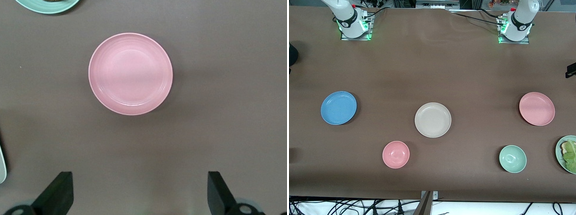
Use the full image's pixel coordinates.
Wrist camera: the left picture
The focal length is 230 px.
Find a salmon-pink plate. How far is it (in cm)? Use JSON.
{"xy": [130, 74], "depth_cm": 55.7}
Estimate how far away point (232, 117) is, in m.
0.589
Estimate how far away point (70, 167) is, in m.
0.631
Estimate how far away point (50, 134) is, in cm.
60.4
